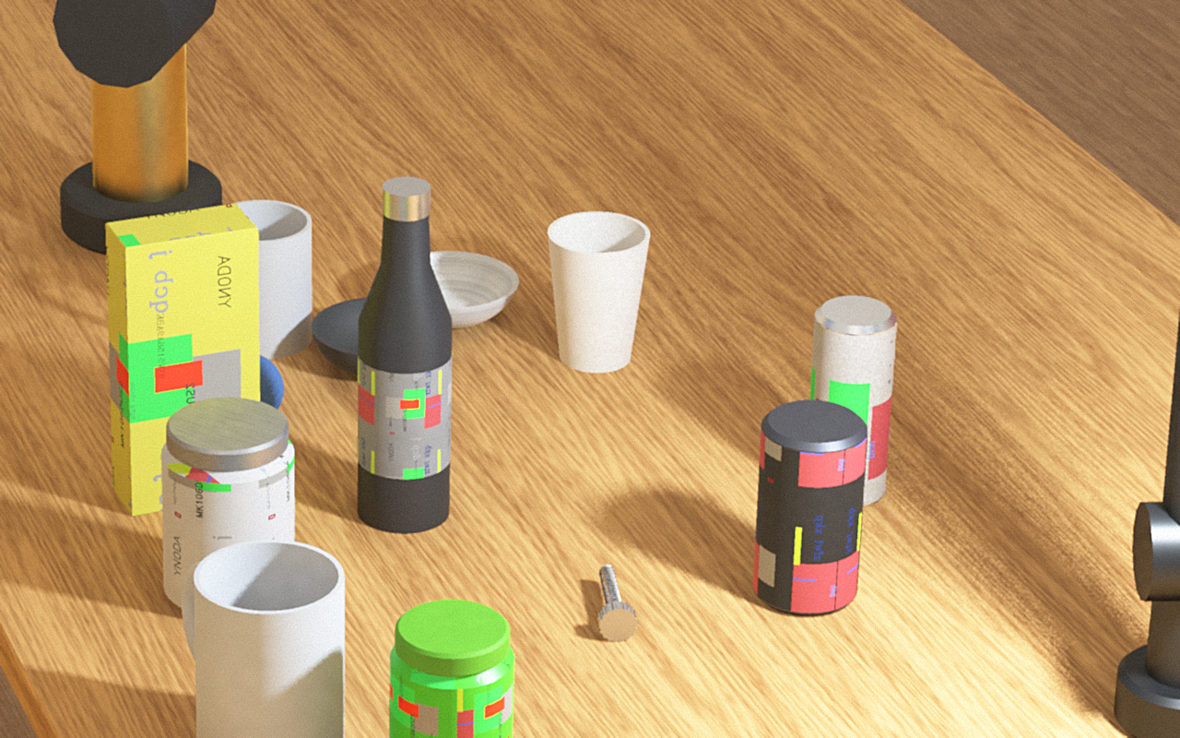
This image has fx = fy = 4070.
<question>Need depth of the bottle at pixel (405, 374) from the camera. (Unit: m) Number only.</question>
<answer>2.57</answer>
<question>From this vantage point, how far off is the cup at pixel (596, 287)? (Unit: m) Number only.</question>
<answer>2.80</answer>
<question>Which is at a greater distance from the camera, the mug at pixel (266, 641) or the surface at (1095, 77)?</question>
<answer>surface at (1095, 77)</answer>
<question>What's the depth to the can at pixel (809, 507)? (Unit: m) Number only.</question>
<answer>2.50</answer>
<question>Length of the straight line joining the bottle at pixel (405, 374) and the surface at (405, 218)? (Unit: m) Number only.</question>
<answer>0.10</answer>
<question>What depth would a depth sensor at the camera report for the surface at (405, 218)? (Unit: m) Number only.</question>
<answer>2.54</answer>
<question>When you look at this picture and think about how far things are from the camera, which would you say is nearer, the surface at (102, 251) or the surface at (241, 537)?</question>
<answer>surface at (241, 537)</answer>
